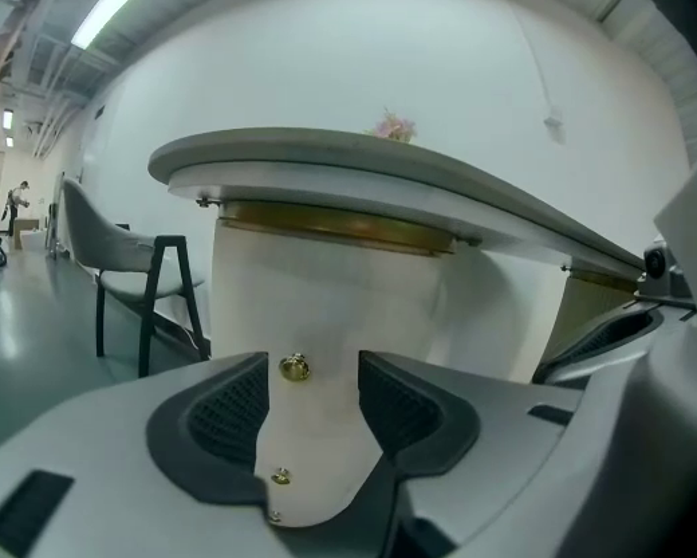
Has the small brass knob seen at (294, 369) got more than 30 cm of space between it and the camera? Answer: nope
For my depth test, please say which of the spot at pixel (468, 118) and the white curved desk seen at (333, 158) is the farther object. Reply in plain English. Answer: Of the spot at pixel (468, 118) and the white curved desk seen at (333, 158), the camera is farther from the spot at pixel (468, 118).
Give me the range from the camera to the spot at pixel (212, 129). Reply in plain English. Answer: The range from the camera to the spot at pixel (212, 129) is 70.6 cm.
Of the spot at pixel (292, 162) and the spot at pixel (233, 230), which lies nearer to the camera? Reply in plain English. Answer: From the camera's viewpoint, the closer of the spot at pixel (292, 162) and the spot at pixel (233, 230) is the spot at pixel (292, 162).
